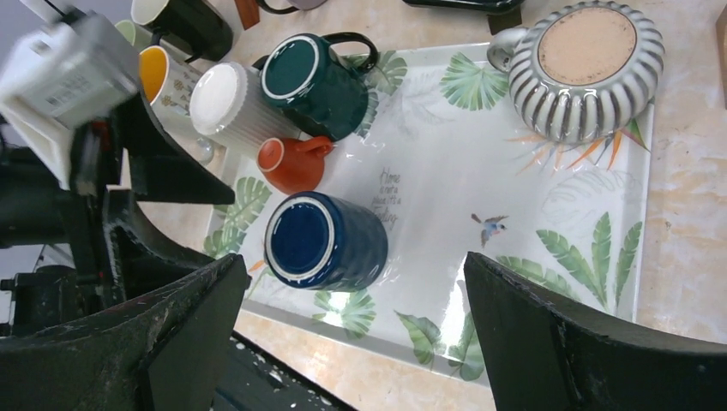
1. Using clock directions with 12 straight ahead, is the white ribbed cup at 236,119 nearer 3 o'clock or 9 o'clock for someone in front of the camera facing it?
3 o'clock
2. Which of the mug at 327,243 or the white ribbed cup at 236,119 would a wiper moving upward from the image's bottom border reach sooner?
the mug
